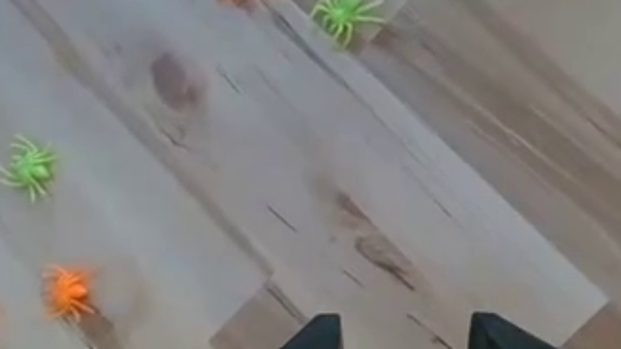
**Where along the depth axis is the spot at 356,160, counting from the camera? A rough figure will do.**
0.26 meters

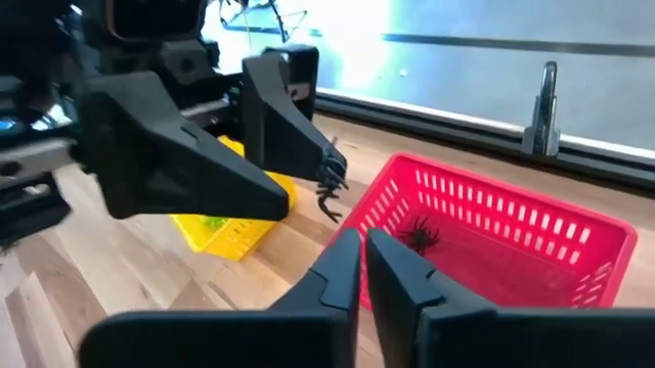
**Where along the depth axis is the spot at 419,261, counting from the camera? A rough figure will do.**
0.08 meters

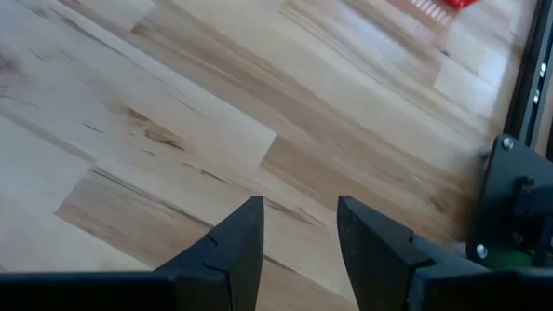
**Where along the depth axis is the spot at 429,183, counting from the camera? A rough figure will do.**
0.27 meters

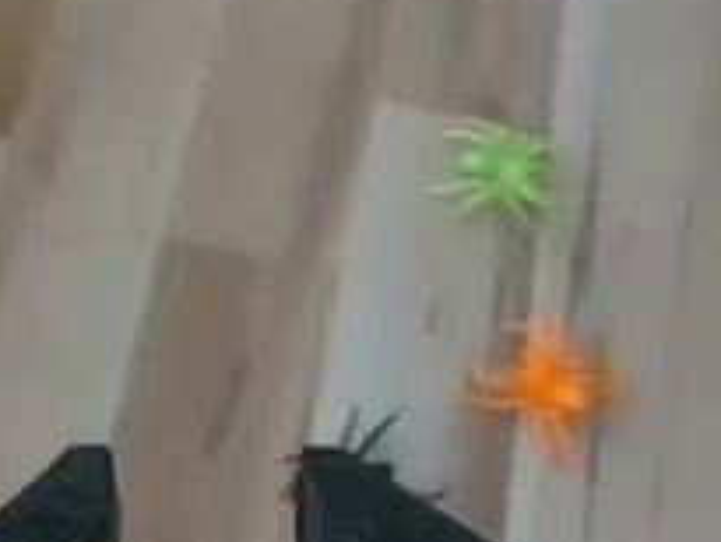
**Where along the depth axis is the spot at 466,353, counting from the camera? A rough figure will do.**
0.27 meters

